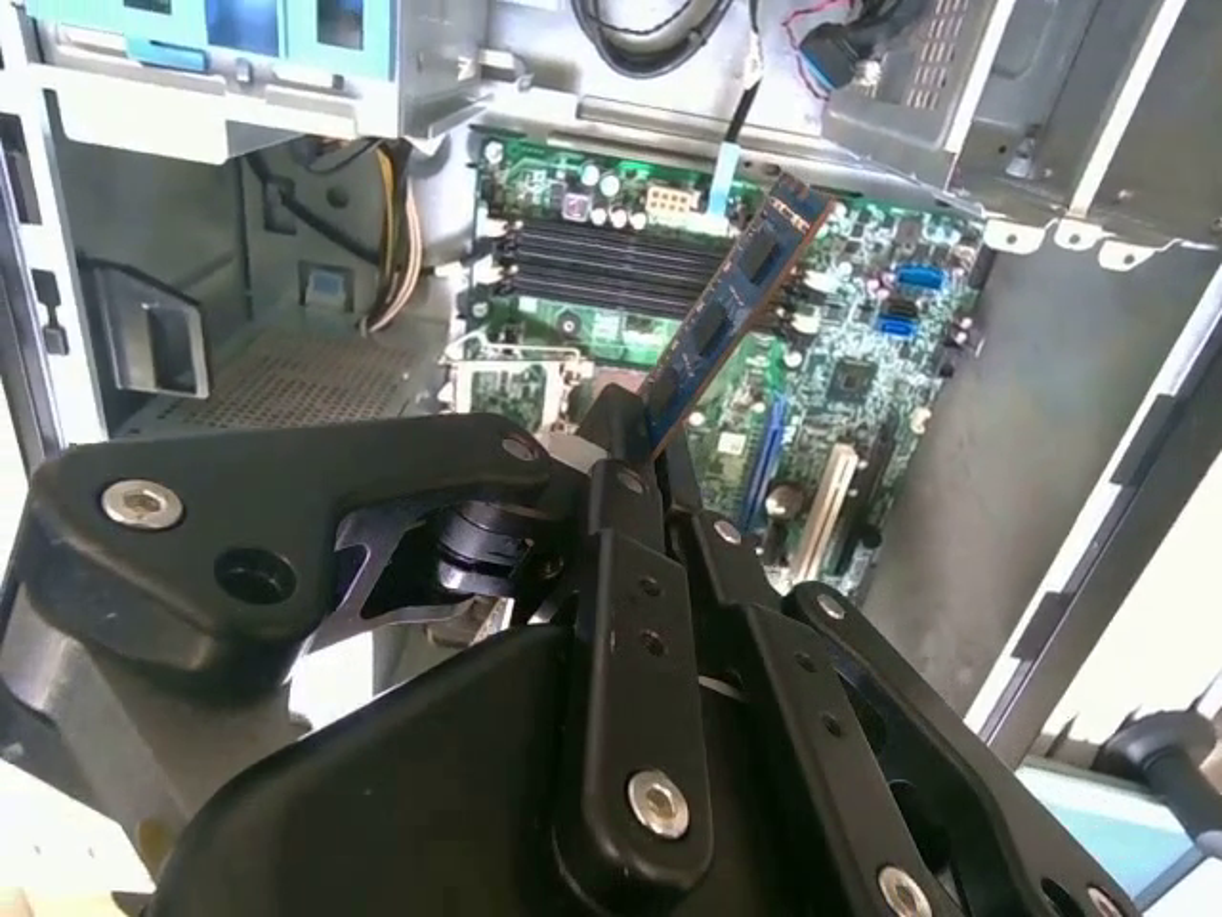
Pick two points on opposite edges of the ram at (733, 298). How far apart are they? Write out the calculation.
Actual size ≈ 5.2 cm
Opposite edges: (647, 429), (808, 188)
Size in the image = √((808 - 647)² + (429 - 188)²) = 290 px
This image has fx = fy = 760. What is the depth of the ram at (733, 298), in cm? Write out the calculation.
Distance from the camera = focal length · actual size / size in the image = 760 · 5.2 / 290 = 13.6 cm
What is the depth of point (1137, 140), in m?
0.28
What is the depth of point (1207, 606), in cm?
48.3
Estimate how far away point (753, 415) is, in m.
0.40
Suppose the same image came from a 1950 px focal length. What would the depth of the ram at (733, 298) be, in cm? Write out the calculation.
Distance from the camera = focal length · actual size / size in the image = 1950 · 5.2 / 290 = 35.0 cm
